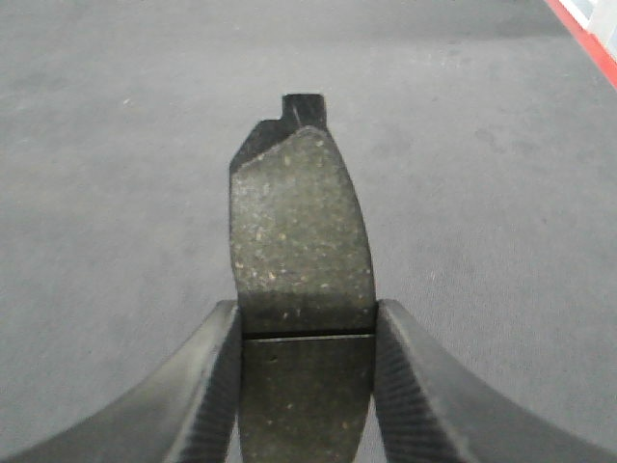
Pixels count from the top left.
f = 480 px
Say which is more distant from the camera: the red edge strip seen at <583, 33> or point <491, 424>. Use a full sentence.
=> In terms of distance to the camera, between the red edge strip seen at <583, 33> and point <491, 424> the larger belongs to the red edge strip seen at <583, 33>.
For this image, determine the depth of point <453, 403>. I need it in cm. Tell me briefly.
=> Point <453, 403> has a depth from the camera of 7 cm.
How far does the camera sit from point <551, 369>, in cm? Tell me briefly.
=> Measured from the camera, point <551, 369> is 35 cm away.
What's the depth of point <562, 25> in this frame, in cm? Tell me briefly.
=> Point <562, 25> lies at roughly 74 cm from the camera.
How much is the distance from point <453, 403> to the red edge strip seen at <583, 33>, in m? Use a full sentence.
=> The distance from point <453, 403> to the red edge strip seen at <583, 33> is 0.82 m.
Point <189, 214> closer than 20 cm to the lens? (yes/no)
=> No
